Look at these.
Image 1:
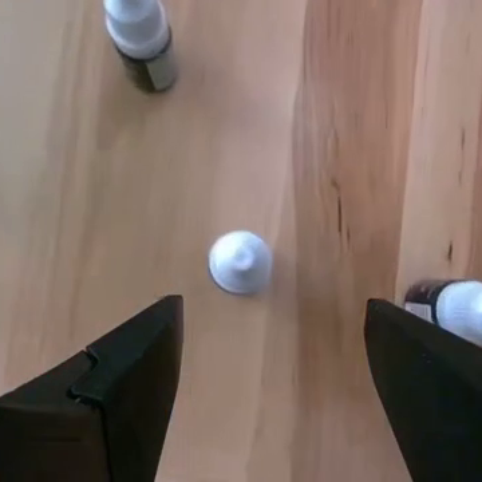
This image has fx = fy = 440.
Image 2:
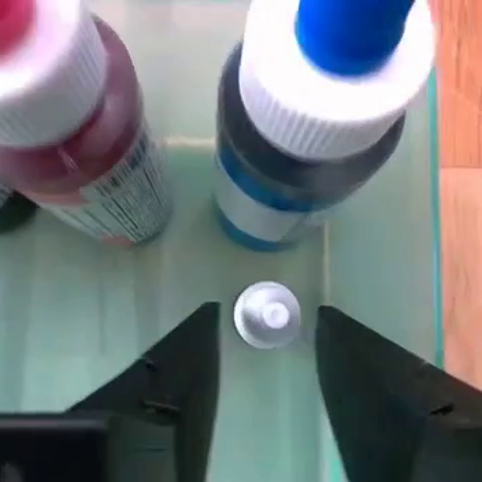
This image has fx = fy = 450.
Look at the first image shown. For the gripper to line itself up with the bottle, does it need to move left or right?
Left.

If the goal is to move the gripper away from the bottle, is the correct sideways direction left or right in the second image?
Right.

